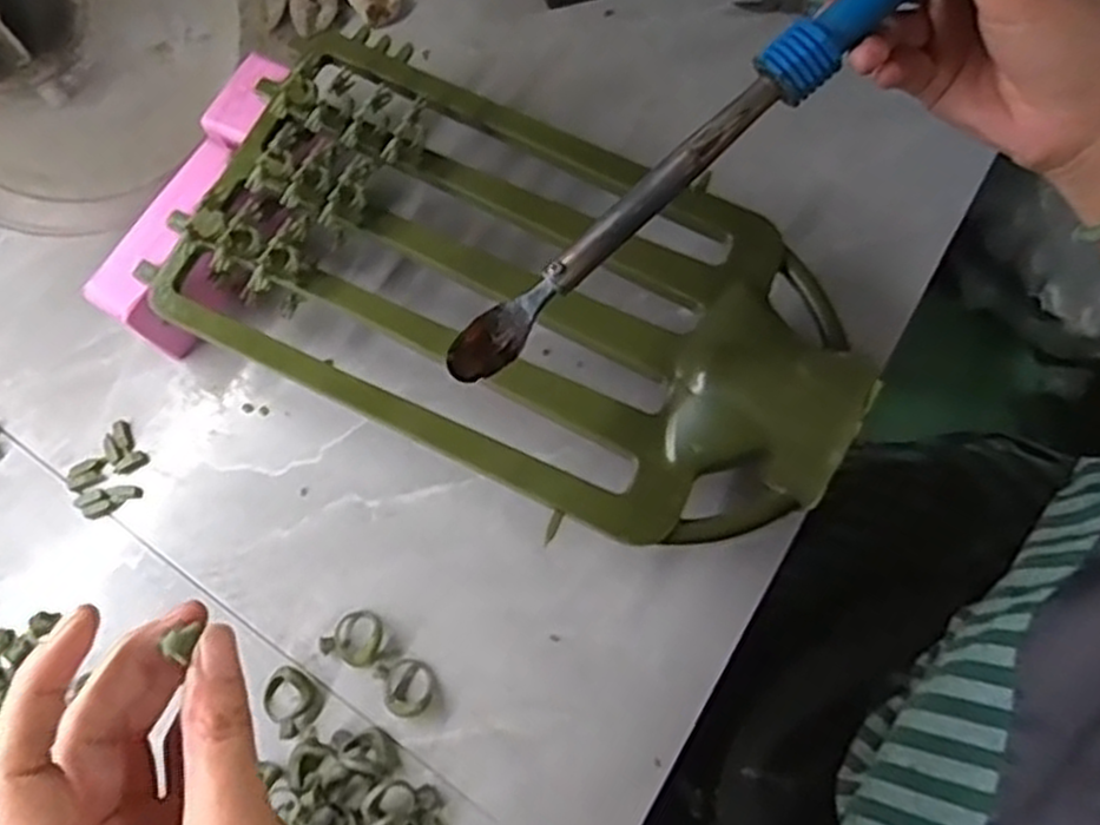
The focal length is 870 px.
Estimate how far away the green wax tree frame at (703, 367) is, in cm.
42.8
